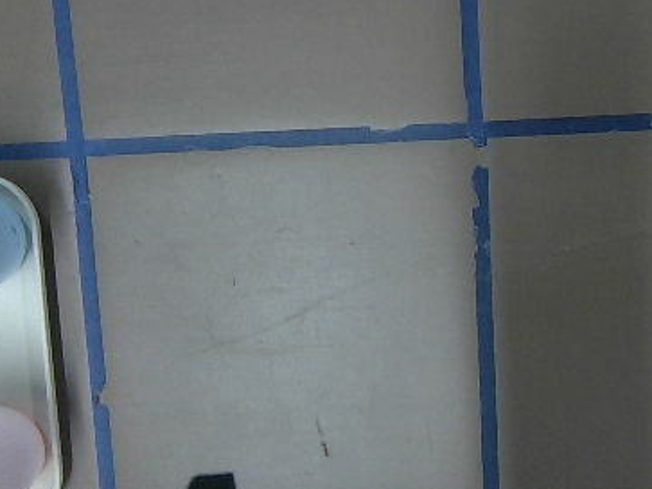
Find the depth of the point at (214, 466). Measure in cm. 54.6 centimeters
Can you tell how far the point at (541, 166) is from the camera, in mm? 484 millimeters
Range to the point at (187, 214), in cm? 51.8 centimeters
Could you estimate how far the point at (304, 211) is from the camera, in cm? 50.8 centimeters
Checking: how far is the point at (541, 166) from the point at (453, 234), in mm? 67 millimeters
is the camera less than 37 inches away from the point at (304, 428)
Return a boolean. true
